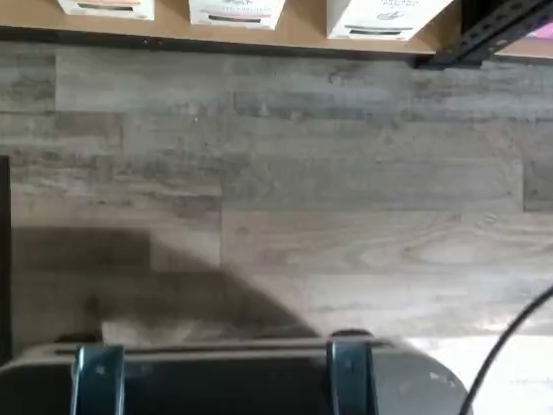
For the log: distance between the spot at (529, 329) and the spot at (307, 263), in m?
0.383 metres
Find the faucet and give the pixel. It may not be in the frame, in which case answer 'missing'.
missing
